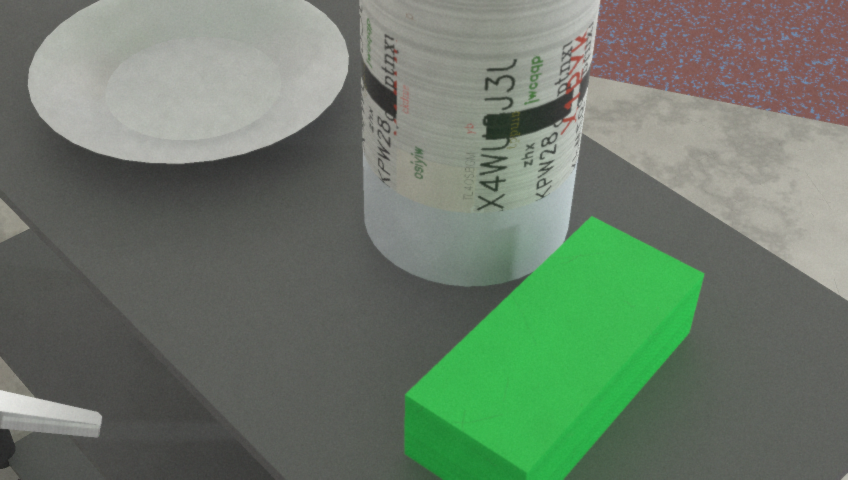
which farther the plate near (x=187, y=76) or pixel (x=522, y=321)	the plate near (x=187, y=76)
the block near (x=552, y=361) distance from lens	40.9 centimetres
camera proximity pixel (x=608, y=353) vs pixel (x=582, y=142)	pixel (x=608, y=353)
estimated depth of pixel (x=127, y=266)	48.5 centimetres
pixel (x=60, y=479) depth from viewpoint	83.2 centimetres
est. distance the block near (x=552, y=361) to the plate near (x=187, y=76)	25.8 centimetres
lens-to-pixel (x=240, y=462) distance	63.1 centimetres
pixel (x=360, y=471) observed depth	41.4 centimetres
